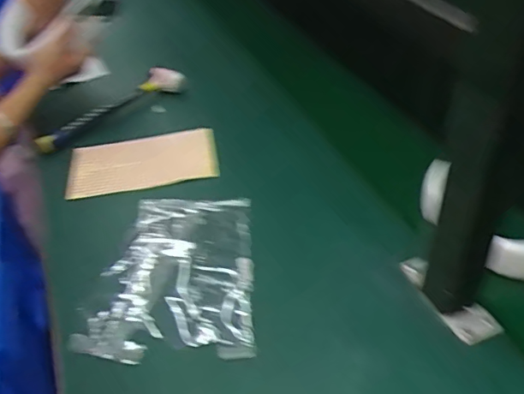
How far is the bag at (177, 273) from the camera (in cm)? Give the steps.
Edges: (69, 335), (254, 334)
Actual size across the line of sight ≈ 19.9 cm
Apparent size = √((254 - 69)² + (335 - 334)²) = 185 px
Focal length ≈ 520 px
Distance = focal length · actual size / apparent size = 520 · 19.9 / 185 = 55.9 cm
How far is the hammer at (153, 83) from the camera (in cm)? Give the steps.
Edges: (34, 142), (182, 73)
Actual size across the line of sight ≈ 25.2 cm
Apparent size = √((182 - 34)² + (142 - 73)²) = 163 px
Distance = focal length · actual size / apparent size = 520 · 25.2 / 163 = 80.4 cm
